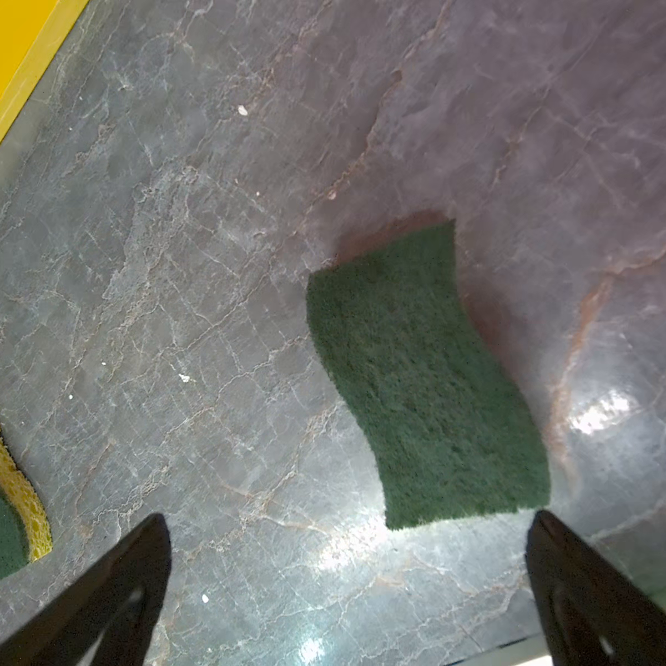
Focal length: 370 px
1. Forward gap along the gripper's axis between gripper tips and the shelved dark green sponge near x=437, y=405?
6.0 cm.
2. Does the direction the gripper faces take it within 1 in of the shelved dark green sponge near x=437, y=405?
No.
